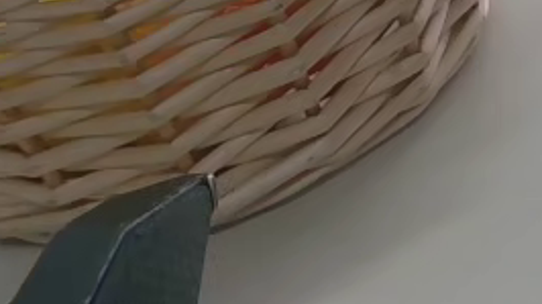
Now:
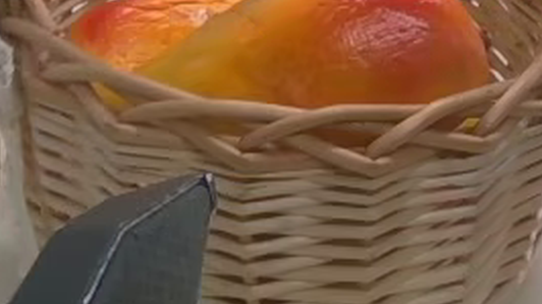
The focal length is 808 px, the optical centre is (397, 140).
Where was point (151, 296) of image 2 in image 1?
on the gripper
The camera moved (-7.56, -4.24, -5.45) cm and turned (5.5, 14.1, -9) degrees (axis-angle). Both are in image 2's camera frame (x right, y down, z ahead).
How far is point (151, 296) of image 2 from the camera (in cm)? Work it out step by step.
Same point in image 1: it moves with the camera, so can't triangulate
Depth by eye ≈ 7.9 cm
